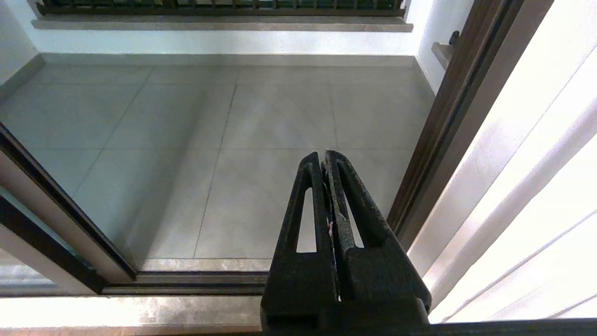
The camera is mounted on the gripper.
- Measured from the camera, is the spot at pixel column 77, row 314 farther than the balcony floor at column 261, row 121? Write 1 for yes and 0 for no.
- 0
- Could you check which is nearer to the camera, the spot at pixel column 530, row 224 or the spot at pixel column 439, row 123?
- The spot at pixel column 530, row 224.
- How far would I have to move to get from the balcony floor at column 261, row 121 to the spot at pixel column 189, row 136 in a straight line? (Unit: cm) A rough figure will do.
- 37 cm.
- Tell me how far into the scene the spot at pixel column 189, row 136 sits, measured from the camera. (Unit: cm) A rough figure will do.
- 150 cm.
- Find the depth of the spot at pixel column 184, row 267. (Unit: cm) A rough figure will do.
- 108 cm.
- how far away is the spot at pixel column 83, row 115 from the camera in this shot
(Unit: cm) A rough figure will do.
- 159 cm.
- How far is the spot at pixel column 530, row 224 away from the spot at pixel column 439, row 123? (Unit: cm) A rough figure will do.
- 22 cm.
- In this picture, how far from the camera is the spot at pixel column 553, row 284? (Unit: cm) A rough figure will do.
- 40 cm.
